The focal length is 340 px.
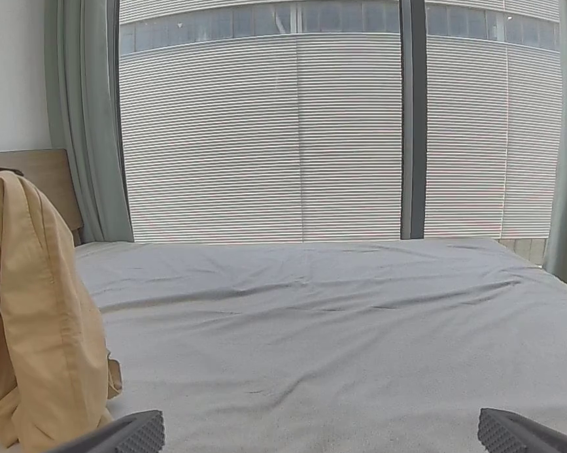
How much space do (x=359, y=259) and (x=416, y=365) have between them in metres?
0.648

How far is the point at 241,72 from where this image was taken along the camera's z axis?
1525 mm

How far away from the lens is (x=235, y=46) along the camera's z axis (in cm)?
150.3

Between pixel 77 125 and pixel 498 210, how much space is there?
6.616ft

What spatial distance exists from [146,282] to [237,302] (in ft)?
1.207

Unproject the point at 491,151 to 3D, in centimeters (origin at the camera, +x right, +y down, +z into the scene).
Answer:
(95.3, -36.0, 138.0)

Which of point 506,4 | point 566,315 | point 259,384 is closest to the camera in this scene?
point 259,384

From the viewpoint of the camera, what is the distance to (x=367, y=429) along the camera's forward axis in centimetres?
42.6

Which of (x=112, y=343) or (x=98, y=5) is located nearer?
(x=112, y=343)

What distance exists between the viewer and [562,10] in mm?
1085

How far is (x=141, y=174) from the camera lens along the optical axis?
5.434 feet

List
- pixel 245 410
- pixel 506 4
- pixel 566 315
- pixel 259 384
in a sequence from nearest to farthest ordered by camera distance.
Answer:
pixel 245 410, pixel 259 384, pixel 566 315, pixel 506 4

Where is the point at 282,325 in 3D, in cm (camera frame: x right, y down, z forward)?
(-0.4, 22.6, 75.7)

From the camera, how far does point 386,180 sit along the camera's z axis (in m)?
1.558

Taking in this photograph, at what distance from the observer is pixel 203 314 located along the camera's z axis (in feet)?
2.728

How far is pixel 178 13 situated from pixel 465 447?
1912mm

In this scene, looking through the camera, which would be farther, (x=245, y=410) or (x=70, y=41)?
(x=70, y=41)

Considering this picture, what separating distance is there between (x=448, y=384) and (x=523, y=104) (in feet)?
4.758

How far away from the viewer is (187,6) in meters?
1.483

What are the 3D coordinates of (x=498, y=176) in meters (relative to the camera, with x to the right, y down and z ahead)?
(0.997, -0.247, 1.395)

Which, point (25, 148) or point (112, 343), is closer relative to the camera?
point (112, 343)

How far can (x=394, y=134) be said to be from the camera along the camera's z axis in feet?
4.960

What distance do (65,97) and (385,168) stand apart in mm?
1560
